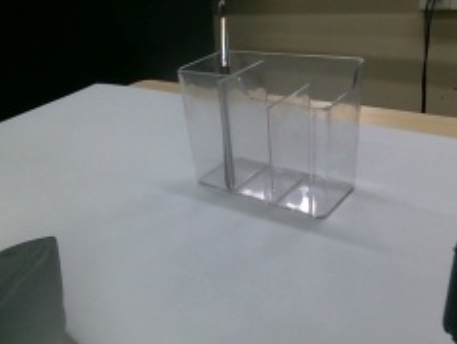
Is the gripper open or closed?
The gripper appears to be open.

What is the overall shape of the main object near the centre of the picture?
It is roughly rectangular, like a box with an open top.

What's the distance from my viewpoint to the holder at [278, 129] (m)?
0.292 m

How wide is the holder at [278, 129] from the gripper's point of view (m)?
0.132 m

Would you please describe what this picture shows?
The picture shows a clear plastic organizer with several compartments, holding a slender upright object, on a white surface with dark gripper parts visible at the left and right edges.

